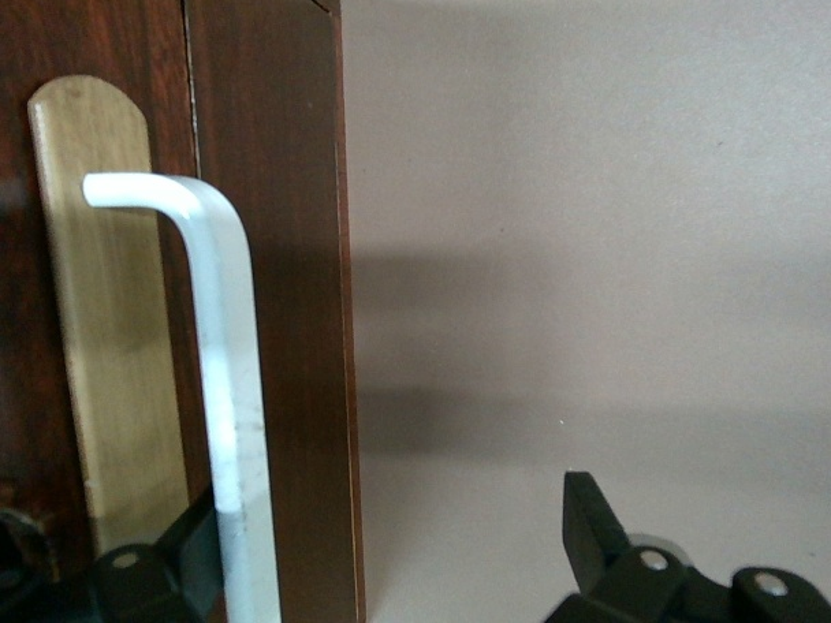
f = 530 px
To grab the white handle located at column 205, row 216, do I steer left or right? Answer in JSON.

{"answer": "left"}

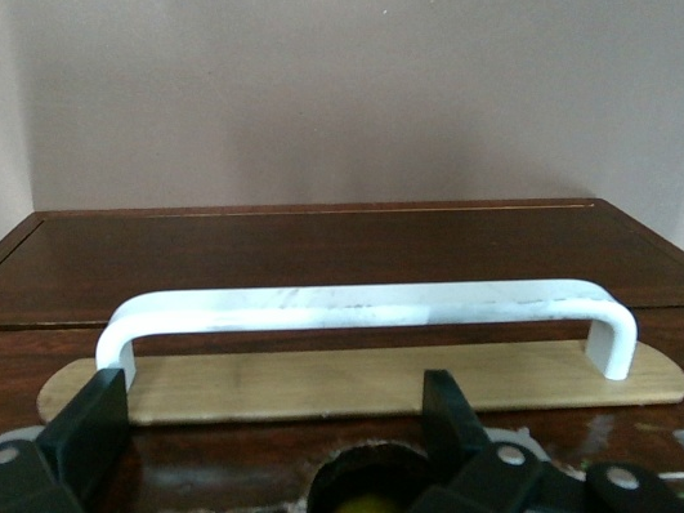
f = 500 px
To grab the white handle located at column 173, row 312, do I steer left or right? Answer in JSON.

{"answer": "left"}

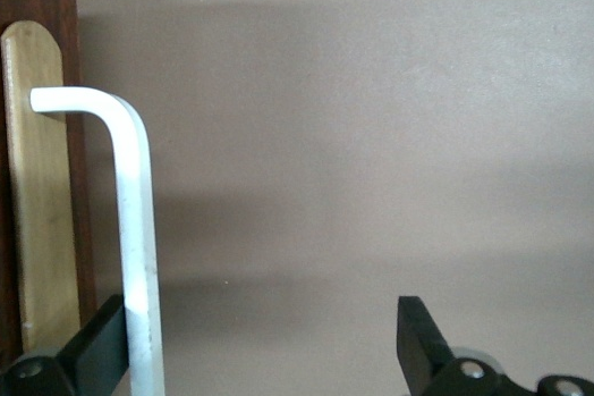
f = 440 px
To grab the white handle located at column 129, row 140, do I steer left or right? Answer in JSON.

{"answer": "left"}

